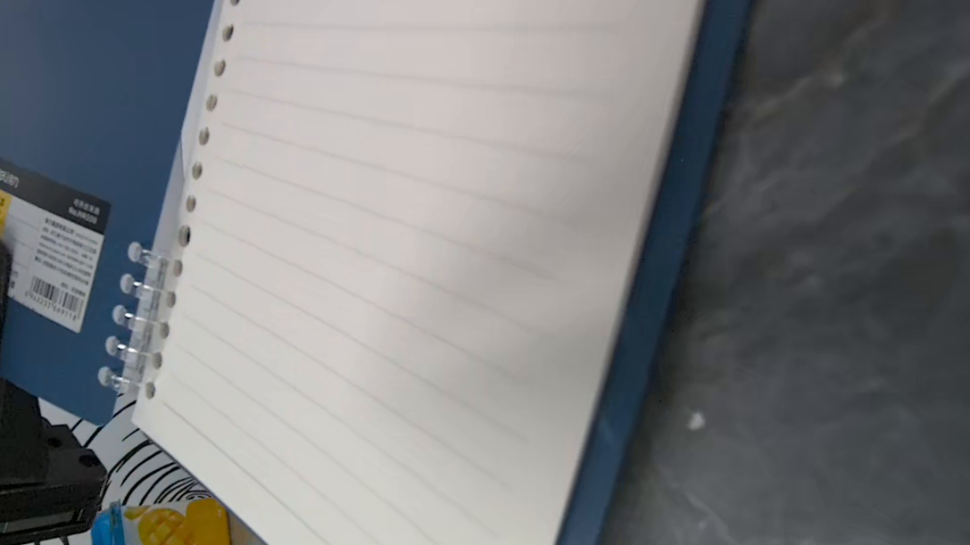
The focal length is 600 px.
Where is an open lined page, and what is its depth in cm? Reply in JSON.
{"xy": [422, 210], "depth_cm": 12.6}
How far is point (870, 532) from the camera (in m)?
0.070
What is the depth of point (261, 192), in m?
0.161
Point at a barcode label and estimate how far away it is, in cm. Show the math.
Location: (61, 241)
Edge pixels: (21, 303), (54, 182)
Size in pixels = sqrt((54 - 21)**2 + (303 - 182)**2) = 125 px
True size ~ 4.0 cm
Distance = focal length * true size / size in pixels = 600 * 4.0 / 125 = 19.2 cm
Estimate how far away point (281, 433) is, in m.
0.154
